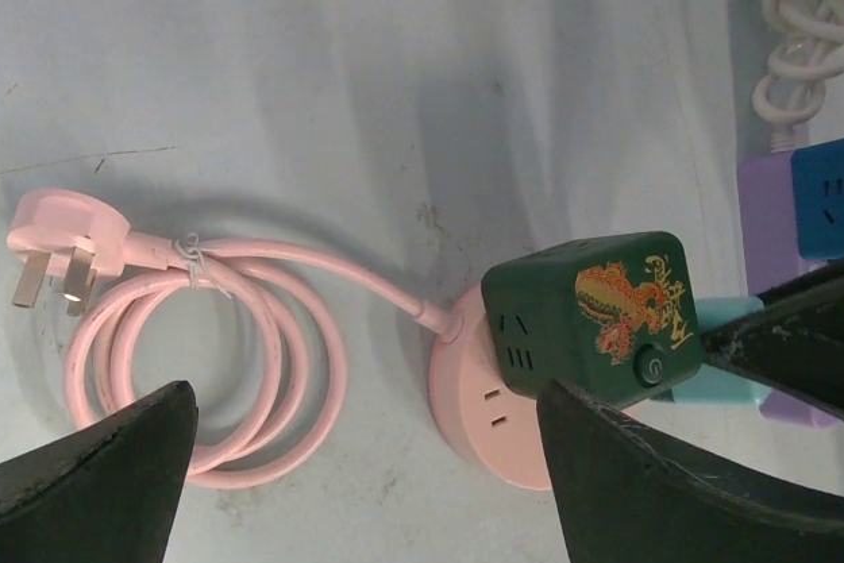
the purple power strip forward separation from fingertips along the gripper's axis - 15.1 cm.
the purple power strip lateral offset relative to the gripper - Right 22.9 cm.
